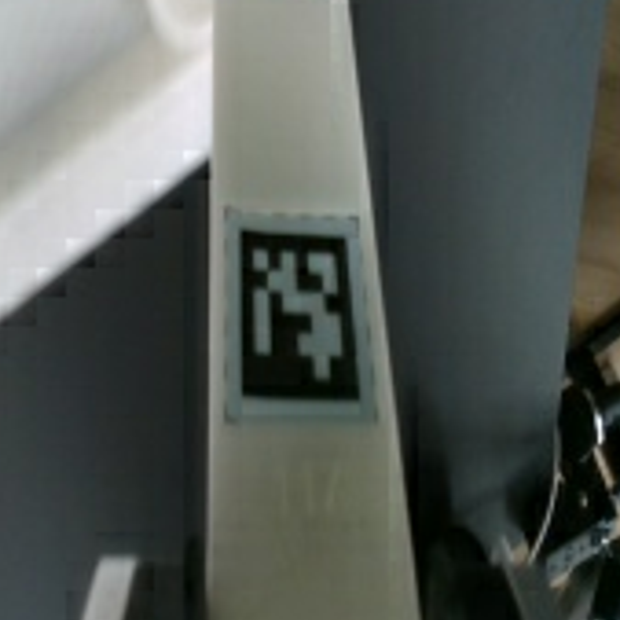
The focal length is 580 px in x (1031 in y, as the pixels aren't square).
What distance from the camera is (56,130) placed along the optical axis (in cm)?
23.7

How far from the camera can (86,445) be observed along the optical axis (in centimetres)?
35.4

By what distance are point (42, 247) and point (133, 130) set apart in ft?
0.17

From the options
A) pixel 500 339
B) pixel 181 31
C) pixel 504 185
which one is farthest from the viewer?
pixel 500 339

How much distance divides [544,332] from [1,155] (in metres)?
0.40

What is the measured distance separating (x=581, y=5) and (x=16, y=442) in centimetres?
35.1

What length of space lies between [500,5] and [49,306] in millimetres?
253

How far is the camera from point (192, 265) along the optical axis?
0.32m

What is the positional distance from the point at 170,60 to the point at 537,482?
0.48 m

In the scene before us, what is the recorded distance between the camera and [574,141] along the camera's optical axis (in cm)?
37.9

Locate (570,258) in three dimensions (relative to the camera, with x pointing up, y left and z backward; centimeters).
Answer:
(2.1, -19.0, -43.7)

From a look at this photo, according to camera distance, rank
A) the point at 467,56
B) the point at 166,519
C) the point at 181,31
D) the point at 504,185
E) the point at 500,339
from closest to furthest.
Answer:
the point at 181,31
the point at 467,56
the point at 504,185
the point at 166,519
the point at 500,339

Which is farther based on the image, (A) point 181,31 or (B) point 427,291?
(B) point 427,291

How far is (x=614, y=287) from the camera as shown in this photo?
2.21 metres

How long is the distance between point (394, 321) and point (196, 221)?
155 millimetres

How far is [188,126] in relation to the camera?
241 millimetres

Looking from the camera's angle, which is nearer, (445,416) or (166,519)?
(166,519)

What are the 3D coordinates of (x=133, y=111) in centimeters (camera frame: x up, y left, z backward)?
(4.5, 7.2, -23.2)

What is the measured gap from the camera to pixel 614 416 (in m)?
0.64

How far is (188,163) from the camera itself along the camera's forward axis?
24.8 centimetres

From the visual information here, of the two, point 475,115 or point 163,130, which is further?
point 475,115

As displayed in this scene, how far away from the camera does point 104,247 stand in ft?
0.96

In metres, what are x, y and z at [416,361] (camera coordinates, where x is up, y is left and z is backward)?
(-0.021, -0.078, -0.430)
